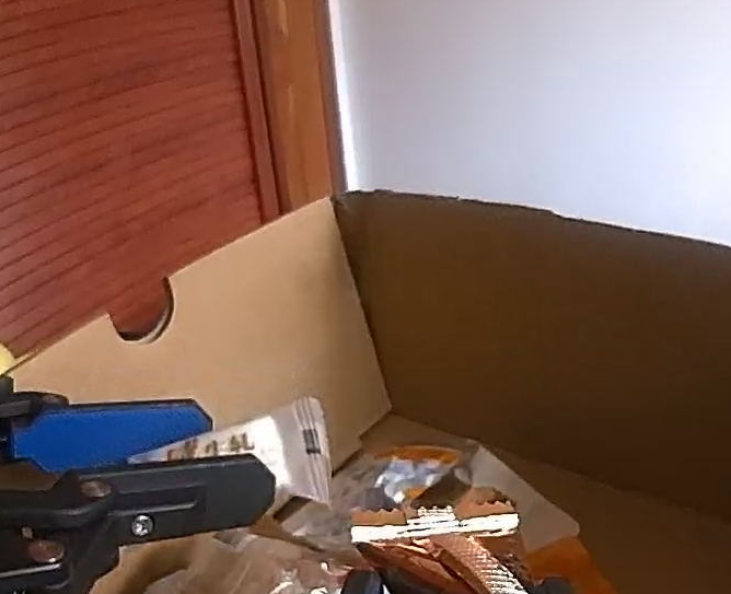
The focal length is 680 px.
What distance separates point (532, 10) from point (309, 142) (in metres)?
0.798

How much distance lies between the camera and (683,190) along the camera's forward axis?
175.1cm

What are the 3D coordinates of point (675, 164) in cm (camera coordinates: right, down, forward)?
(84.9, -40.0, 173.1)

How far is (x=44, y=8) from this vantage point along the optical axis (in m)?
0.811

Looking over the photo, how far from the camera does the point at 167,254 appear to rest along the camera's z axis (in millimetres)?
1081

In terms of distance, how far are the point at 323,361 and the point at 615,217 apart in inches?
69.57

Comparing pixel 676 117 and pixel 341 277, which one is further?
pixel 676 117

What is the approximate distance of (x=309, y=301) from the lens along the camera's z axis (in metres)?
0.314

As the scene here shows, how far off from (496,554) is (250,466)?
0.235 ft

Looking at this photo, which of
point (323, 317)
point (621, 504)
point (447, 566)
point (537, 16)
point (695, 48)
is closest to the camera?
point (447, 566)

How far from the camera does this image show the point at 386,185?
89.82 inches

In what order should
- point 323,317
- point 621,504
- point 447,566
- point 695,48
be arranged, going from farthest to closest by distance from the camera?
point 695,48 > point 323,317 > point 621,504 > point 447,566

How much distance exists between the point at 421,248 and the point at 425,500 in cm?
11.4

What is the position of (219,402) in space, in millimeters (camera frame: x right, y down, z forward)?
(-62, 42, 277)

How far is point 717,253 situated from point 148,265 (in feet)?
3.136

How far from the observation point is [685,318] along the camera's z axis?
9.33 inches

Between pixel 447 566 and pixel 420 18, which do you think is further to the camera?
pixel 420 18

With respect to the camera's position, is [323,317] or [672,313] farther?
[323,317]

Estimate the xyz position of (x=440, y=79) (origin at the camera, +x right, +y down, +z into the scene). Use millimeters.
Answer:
(214, -681, 2013)

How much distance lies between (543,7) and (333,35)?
70.1cm

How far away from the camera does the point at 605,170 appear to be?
6.104ft

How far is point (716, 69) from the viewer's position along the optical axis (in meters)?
1.561

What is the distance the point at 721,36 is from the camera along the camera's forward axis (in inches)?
59.76
